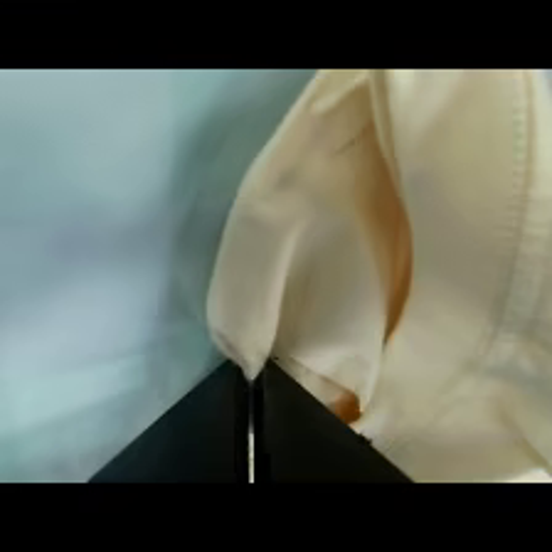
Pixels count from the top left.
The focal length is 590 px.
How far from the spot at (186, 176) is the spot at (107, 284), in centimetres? 3 cm
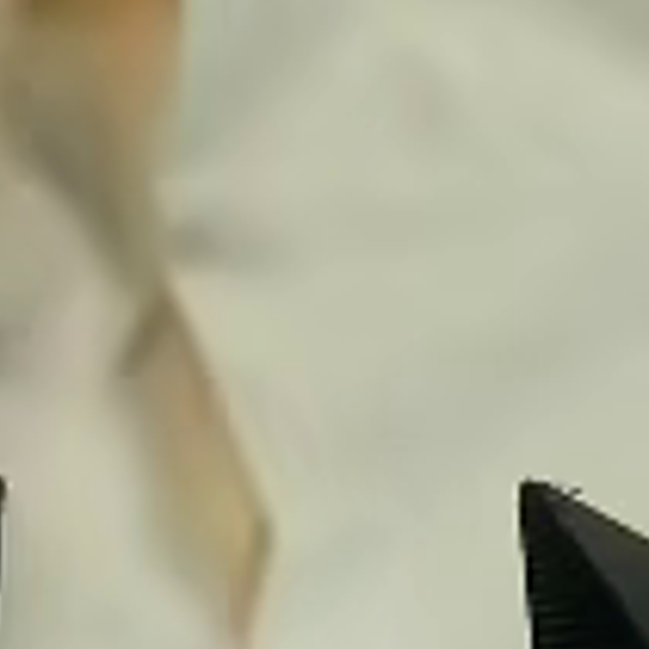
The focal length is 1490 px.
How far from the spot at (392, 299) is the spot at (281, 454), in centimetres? 3 cm
